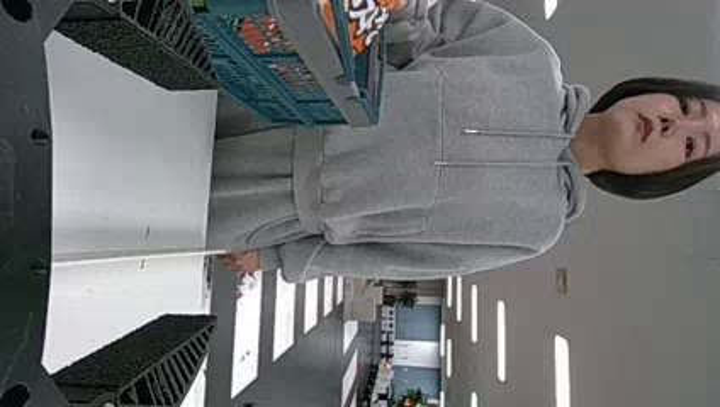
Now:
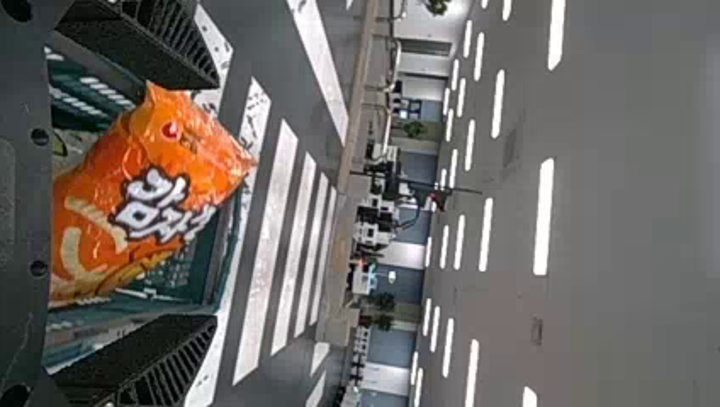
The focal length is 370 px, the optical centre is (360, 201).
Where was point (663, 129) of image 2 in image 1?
[669, 56]
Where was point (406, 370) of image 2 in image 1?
[435, 343]
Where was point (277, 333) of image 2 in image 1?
[307, 313]
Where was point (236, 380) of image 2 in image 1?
[276, 356]
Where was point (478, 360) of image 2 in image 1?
[505, 319]
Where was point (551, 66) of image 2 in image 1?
[547, 16]
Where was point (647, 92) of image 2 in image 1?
[650, 22]
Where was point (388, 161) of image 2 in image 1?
hidden
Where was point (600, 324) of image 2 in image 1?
[624, 261]
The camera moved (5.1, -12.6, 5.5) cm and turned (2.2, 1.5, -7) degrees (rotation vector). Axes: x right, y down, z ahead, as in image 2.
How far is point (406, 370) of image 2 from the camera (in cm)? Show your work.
Match in image 1: (435, 343)
Lens distortion: small
With the camera's turn undone = (435, 343) rotated by (-2.2, -1.5, 7) degrees = (407, 367)
Disparity in y = 367 - 370 = -3 px, too small to triangulate
Estimated depth: about 1394.5 cm
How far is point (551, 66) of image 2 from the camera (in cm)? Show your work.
Match in image 1: (547, 16)
Lens distortion: small
With the camera's turn undone = (547, 16) rotated by (-2.2, -1.5, 7) degrees = (552, 58)
Disparity in y = 58 - 66 = -8 px, too small to triangulate
Estimated depth: about 436.0 cm
